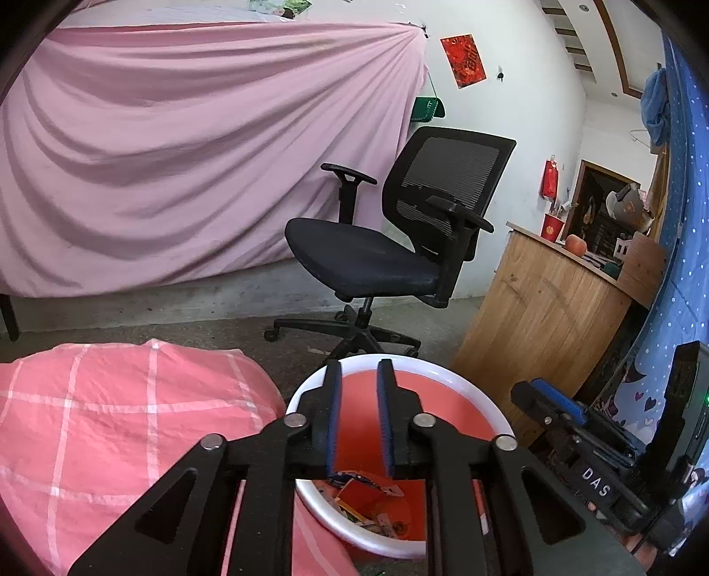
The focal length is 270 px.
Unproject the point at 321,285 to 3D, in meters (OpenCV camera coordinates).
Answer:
(-0.165, -0.066, 1.278)

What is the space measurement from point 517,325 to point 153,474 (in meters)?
0.781

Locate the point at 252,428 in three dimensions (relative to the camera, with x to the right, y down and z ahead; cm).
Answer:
(-9.3, 11.7, 21.3)

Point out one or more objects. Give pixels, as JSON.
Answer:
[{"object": "pink checked cloth", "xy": [110, 425]}]

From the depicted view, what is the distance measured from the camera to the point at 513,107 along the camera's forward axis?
130.9cm

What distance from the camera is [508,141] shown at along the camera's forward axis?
24.60 inches

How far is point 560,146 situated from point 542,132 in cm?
58.5

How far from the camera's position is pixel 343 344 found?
35.68 inches

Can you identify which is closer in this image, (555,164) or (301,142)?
(301,142)

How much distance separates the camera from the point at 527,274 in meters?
0.610

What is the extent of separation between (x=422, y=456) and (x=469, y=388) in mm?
321

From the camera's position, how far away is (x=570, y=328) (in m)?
0.517

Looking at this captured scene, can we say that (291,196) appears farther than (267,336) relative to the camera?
No

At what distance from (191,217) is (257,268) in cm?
37.0

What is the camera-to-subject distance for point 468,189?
72.4cm

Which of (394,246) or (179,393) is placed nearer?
(179,393)

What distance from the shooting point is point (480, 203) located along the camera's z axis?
2.232 feet

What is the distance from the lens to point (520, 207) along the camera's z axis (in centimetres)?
187.6
